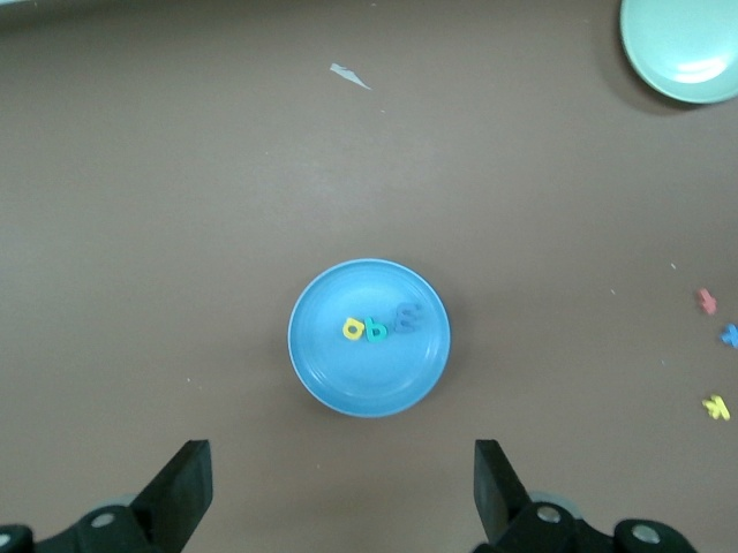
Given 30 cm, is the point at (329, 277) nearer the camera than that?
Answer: Nope.
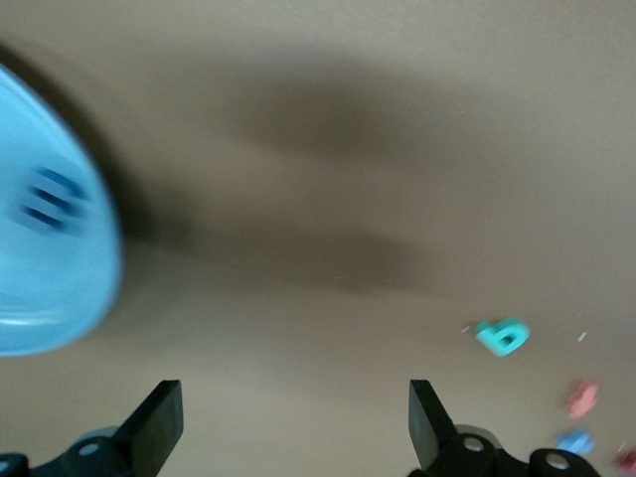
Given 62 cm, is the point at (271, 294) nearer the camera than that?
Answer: Yep.
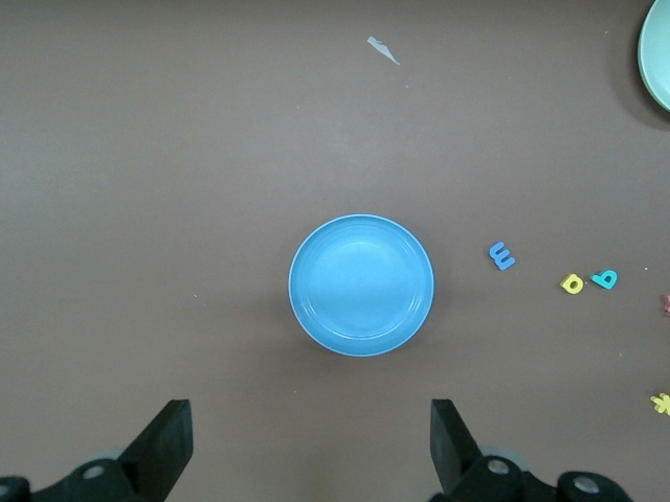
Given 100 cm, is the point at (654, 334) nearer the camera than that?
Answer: Yep.
